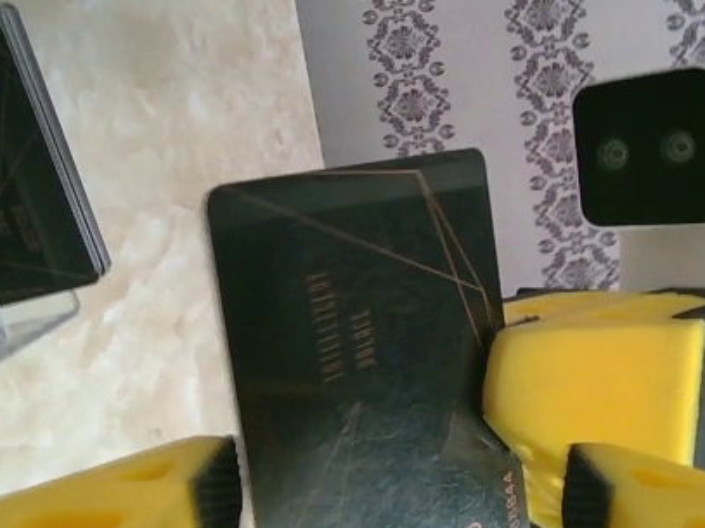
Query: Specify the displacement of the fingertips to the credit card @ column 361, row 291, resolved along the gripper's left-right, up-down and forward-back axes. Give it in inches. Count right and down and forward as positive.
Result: -0.2, -0.8, 0.5
